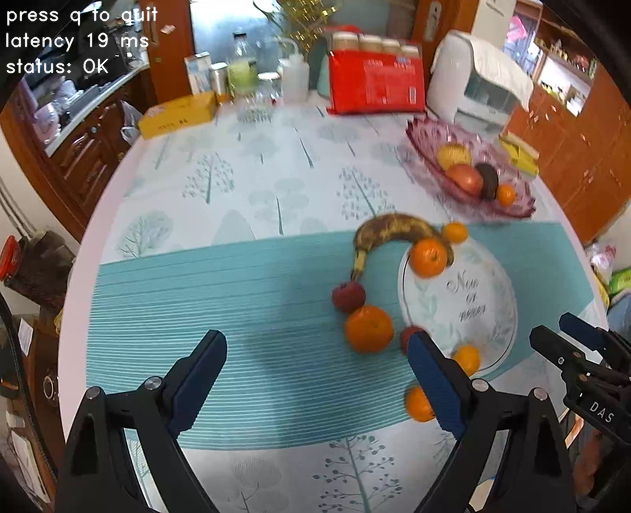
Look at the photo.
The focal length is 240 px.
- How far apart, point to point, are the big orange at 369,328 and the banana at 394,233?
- 12.8 centimetres.
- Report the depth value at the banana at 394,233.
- 27.8 centimetres.
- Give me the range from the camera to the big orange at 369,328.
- 20.6 centimetres.
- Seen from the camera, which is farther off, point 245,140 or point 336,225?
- Point 245,140.
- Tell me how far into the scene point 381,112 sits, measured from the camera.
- 49.8 centimetres.
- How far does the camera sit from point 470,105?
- 42.1 centimetres.
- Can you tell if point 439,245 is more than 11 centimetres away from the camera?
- Yes.
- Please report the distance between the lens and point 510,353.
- 22.9 centimetres.
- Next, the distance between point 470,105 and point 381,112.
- 24.6 centimetres.
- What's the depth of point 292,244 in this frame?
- 28.6 centimetres.
